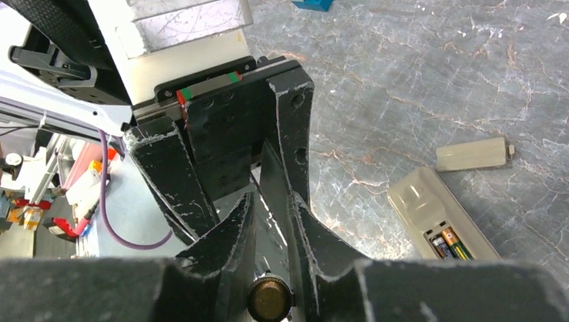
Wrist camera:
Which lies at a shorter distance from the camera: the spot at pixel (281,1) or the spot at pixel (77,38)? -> spot at pixel (77,38)
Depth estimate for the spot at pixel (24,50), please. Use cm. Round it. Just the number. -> 23
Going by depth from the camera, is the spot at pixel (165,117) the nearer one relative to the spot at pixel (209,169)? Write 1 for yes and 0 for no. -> 1
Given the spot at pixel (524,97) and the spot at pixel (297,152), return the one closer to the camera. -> spot at pixel (297,152)
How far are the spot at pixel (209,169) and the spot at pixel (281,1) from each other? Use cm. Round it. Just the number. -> 44
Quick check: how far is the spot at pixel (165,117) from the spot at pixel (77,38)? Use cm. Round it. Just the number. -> 8
